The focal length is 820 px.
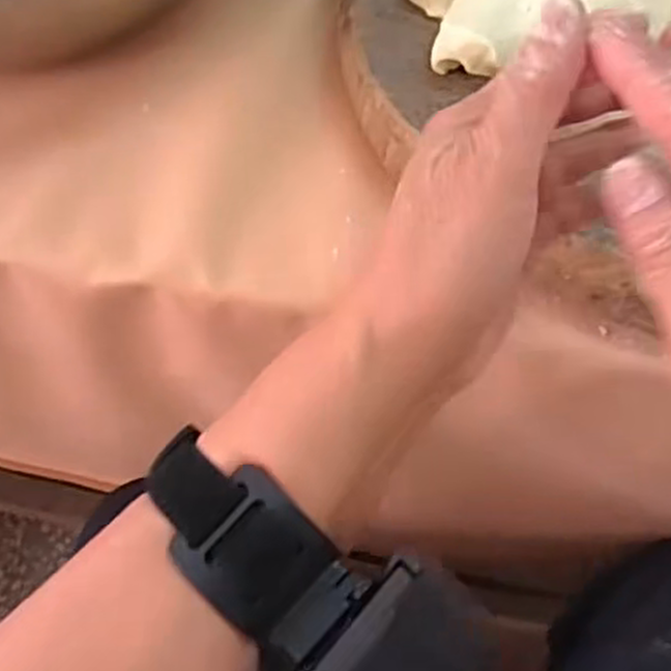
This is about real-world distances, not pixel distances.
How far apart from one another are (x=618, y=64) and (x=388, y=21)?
199 millimetres

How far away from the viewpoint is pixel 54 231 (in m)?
0.389

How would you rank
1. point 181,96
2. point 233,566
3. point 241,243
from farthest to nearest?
point 181,96 → point 241,243 → point 233,566

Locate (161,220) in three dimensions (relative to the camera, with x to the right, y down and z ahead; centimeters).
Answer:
(-8.6, -5.7, 39.0)

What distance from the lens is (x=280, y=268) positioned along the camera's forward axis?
1.276 feet

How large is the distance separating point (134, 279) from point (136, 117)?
0.098 metres

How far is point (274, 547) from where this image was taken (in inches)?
9.21

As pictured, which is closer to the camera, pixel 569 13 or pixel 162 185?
pixel 569 13

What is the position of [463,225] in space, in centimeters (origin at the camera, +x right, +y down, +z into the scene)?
(3.5, -3.2, 23.9)

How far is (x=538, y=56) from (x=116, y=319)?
0.249 metres

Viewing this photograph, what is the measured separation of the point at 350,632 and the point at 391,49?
0.898 feet

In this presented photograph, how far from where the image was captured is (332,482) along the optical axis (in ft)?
0.811

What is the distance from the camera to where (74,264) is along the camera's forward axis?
38.4 centimetres

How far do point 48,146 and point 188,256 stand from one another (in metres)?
0.104

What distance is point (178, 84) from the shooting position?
1.448 ft

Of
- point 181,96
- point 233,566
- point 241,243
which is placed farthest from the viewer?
point 181,96

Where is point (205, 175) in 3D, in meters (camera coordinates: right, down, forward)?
(-0.065, -0.080, 0.398)

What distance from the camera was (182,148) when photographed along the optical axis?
403 mm

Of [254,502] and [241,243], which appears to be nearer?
[254,502]

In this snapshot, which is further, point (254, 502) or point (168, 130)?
point (168, 130)

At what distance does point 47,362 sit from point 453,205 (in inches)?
12.67

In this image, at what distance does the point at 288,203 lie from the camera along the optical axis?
39.7 centimetres

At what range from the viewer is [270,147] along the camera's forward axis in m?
0.408
